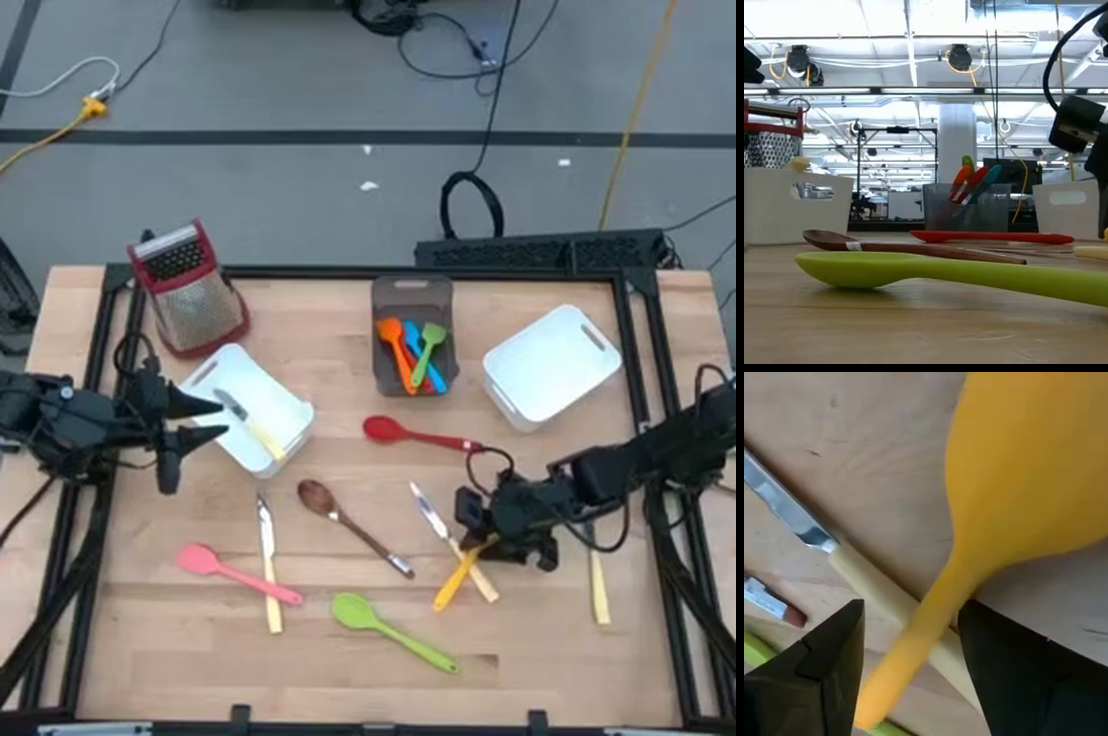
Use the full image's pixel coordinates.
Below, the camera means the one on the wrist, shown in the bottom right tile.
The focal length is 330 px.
side offset from the jaws to the yellow spatula at (1030, 503) (mm; use signs: + is left):
-20
Own-frame vertical gripper shift toward the yellow spatula at (1030, 503):
up
